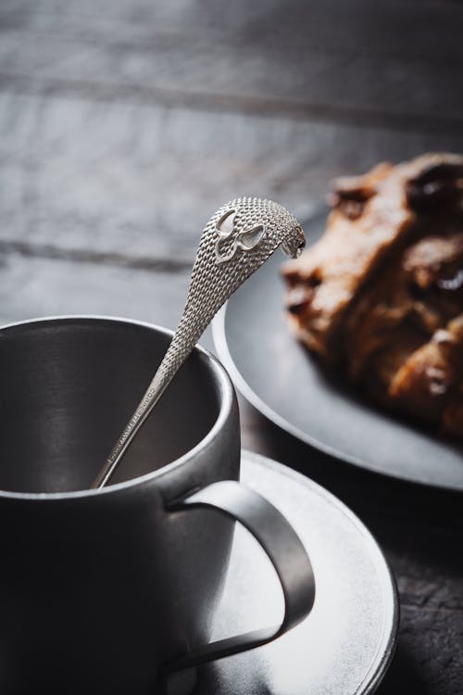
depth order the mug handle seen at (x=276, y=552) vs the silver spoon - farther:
The silver spoon
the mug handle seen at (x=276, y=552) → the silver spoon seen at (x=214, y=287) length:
8.8 cm
